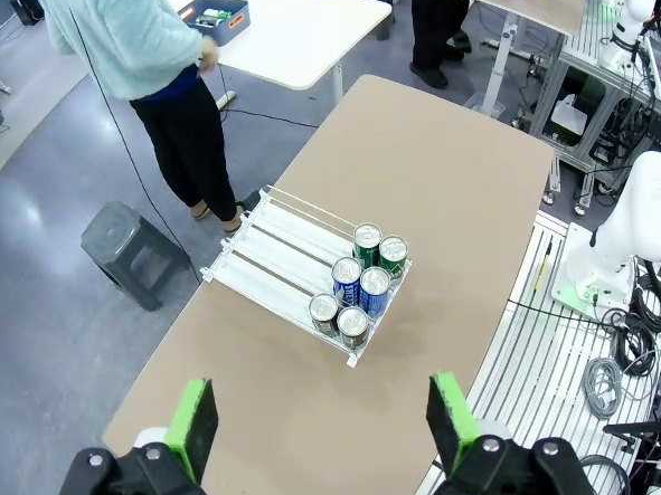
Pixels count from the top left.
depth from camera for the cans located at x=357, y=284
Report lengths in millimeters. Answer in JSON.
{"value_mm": 695}
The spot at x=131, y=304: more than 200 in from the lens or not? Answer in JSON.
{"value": false}
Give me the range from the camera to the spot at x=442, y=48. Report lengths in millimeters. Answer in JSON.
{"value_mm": 2114}
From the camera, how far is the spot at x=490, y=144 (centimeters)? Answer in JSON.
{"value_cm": 98.1}
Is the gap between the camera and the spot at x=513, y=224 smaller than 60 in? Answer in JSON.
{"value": true}
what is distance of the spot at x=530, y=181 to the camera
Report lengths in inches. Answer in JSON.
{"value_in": 36.4}
